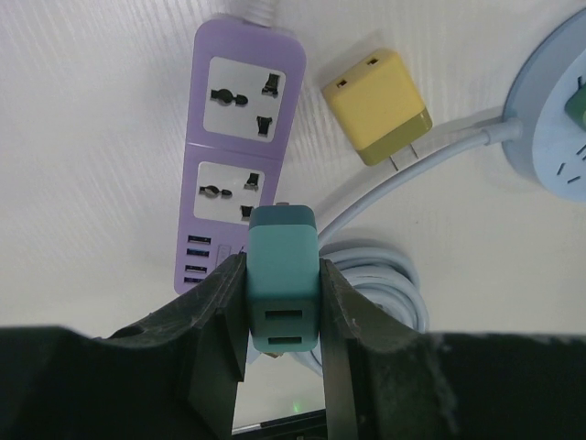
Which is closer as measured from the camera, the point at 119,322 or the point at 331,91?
the point at 331,91

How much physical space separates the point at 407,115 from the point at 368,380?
155 millimetres

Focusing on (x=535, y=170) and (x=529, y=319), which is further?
(x=529, y=319)

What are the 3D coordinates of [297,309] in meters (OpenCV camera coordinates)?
(0.000, 0.030, 0.123)

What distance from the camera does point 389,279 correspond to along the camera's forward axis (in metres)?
0.232

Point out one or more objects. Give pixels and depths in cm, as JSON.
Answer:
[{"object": "flat purple plastic power strip", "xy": [240, 119], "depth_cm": 17.0}, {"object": "teal boxy plastic charger plug", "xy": [284, 252], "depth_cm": 12.9}]

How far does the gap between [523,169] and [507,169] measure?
0.018 m

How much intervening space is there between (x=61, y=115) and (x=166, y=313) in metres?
0.159

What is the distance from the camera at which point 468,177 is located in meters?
0.234

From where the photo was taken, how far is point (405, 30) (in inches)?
7.17

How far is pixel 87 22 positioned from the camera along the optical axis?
166 millimetres

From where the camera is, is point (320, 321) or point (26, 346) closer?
point (26, 346)

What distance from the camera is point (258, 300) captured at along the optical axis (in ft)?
0.398

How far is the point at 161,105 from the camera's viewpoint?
0.189 m

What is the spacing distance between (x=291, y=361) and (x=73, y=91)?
263 millimetres

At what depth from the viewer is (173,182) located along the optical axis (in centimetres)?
21.4

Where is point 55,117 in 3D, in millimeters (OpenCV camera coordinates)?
(-128, -56, 188)

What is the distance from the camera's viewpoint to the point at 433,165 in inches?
8.04
